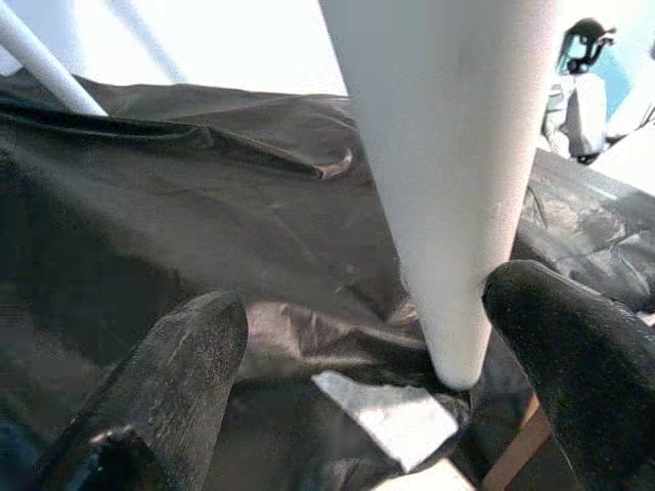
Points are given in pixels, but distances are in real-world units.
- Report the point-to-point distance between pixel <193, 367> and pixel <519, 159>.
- 7.0 cm
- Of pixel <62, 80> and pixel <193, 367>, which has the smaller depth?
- pixel <193, 367>
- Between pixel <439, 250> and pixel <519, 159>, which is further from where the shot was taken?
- pixel <439, 250>
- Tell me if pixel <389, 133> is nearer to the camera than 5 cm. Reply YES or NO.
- NO
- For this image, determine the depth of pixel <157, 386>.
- 6.3 cm
